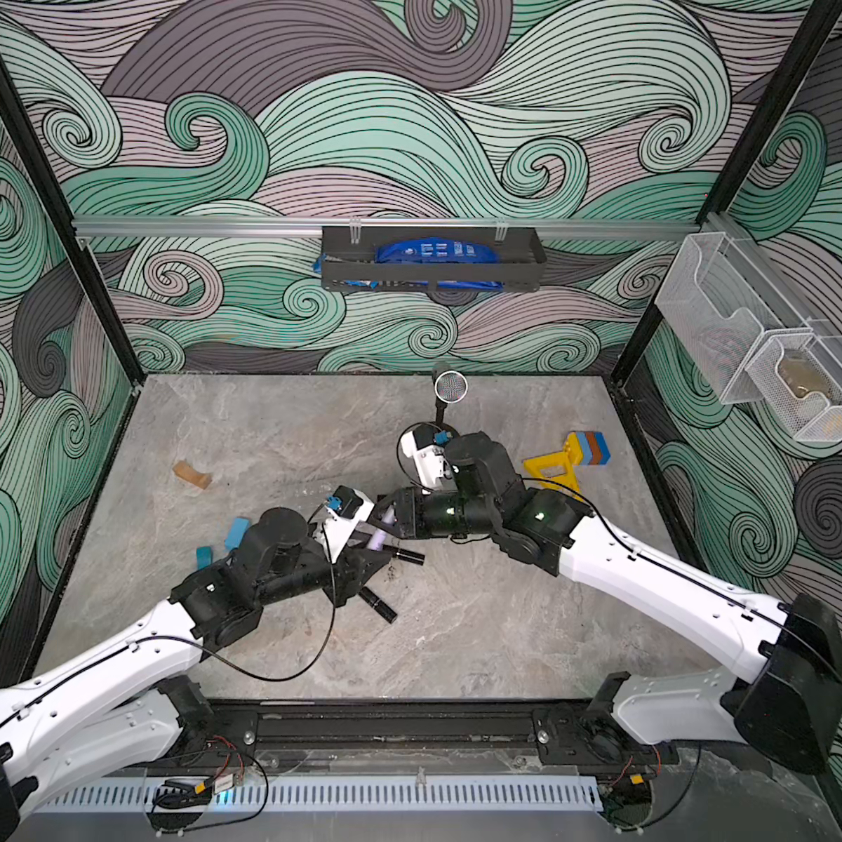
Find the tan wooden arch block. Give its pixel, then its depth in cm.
(182, 469), 105.3 cm
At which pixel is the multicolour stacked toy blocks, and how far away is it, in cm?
(593, 448), 105.9 cm
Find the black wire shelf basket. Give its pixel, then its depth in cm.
(356, 259), 94.1 cm
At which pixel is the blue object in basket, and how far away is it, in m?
(413, 251), 0.945 m
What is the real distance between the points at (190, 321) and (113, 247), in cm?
21.4
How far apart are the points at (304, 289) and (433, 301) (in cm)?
28.7
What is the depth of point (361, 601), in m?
0.879
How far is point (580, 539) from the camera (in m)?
0.520
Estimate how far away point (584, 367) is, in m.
1.275
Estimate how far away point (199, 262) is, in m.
1.056
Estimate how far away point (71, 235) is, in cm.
96.6
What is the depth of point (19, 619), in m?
0.848
